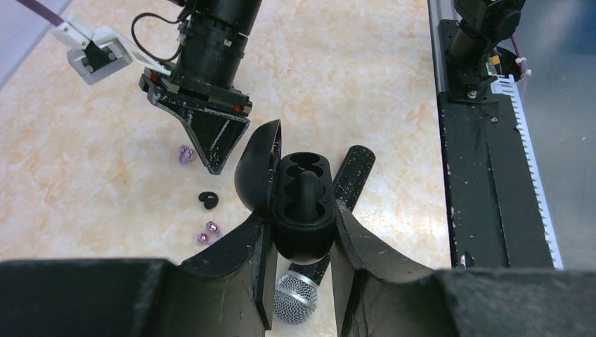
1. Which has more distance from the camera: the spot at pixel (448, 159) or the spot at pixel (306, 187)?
the spot at pixel (448, 159)
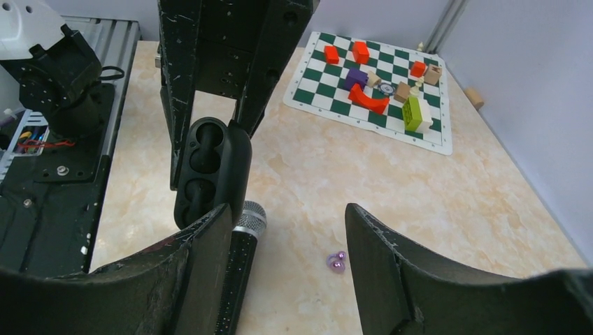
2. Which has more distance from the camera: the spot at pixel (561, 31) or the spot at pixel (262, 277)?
the spot at pixel (561, 31)
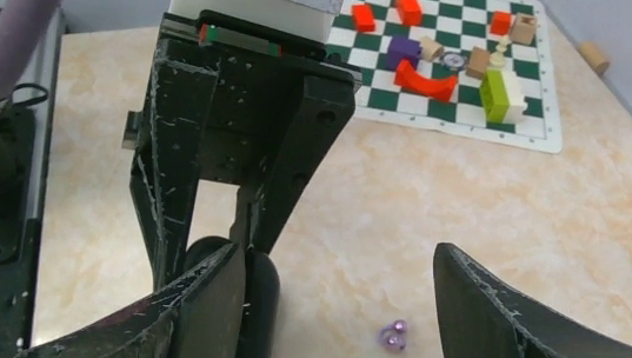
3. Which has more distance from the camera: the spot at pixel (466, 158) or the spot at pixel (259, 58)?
the spot at pixel (466, 158)
